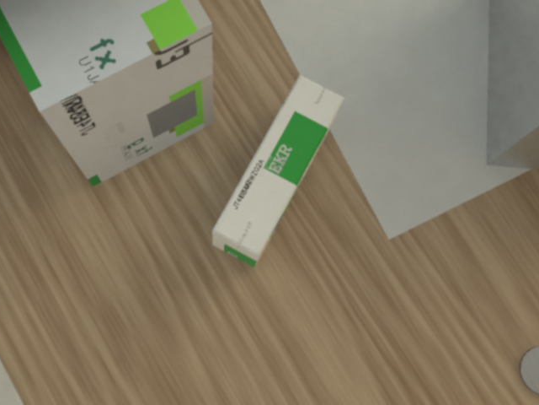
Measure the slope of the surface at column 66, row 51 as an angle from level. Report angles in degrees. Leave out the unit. 0
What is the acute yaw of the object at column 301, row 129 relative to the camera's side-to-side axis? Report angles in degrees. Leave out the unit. 62
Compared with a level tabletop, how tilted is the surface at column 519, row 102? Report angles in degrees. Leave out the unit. 90
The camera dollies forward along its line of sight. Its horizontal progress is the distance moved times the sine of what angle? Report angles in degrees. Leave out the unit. 13
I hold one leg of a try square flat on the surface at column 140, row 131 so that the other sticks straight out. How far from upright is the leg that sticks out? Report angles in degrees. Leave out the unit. 90
